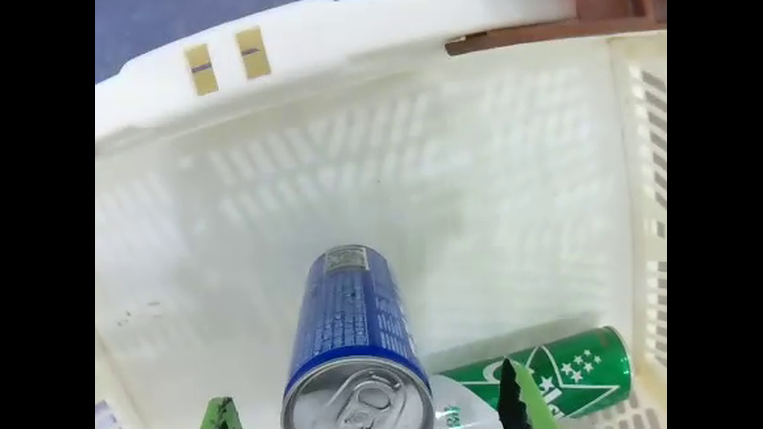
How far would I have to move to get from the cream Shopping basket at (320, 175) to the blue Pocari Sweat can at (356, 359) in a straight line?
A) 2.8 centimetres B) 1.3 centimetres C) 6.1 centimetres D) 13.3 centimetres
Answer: D
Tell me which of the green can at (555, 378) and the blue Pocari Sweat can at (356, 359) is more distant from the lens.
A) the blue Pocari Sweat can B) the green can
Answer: B
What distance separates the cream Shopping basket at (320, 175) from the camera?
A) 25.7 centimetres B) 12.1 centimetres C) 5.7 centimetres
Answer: A
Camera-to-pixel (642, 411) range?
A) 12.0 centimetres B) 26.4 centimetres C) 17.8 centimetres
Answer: B
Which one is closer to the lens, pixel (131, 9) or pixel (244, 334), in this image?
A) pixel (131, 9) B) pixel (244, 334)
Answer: B
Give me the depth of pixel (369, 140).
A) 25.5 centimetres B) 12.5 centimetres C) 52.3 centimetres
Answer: A
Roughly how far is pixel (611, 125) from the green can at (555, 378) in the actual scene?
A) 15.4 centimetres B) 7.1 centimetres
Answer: A
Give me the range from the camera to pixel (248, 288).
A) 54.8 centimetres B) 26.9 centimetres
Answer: B
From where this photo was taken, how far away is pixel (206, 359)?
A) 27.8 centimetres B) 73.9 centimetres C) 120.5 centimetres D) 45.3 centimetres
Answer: A
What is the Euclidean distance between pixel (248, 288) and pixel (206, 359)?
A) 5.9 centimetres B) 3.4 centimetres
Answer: A
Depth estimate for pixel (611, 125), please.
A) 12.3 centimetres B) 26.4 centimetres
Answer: B
